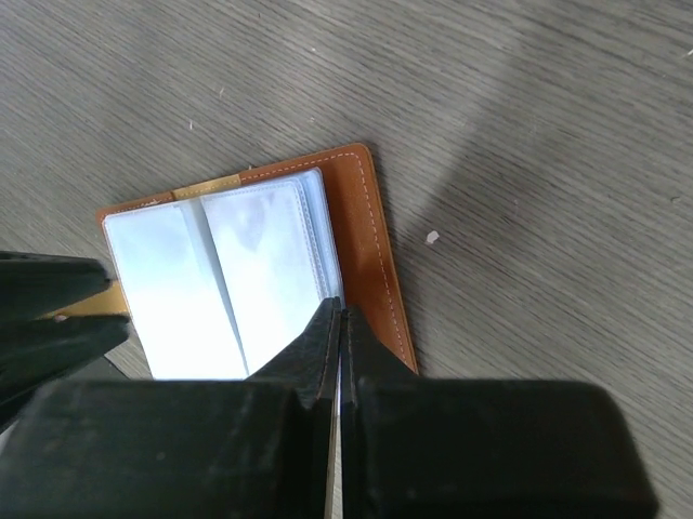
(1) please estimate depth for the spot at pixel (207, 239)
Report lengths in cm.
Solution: The camera is 18.1 centimeters from the spot at pixel (207, 239).
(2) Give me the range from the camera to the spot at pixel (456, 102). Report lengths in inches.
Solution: Around 5.2 inches.
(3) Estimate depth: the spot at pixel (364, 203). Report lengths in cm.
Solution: Roughly 15.3 centimeters from the viewpoint.
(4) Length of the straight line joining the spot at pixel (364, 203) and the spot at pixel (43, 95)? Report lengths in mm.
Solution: approx 189 millimeters
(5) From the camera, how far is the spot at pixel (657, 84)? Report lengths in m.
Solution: Looks like 0.109 meters.
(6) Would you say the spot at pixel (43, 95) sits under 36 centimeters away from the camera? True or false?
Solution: true
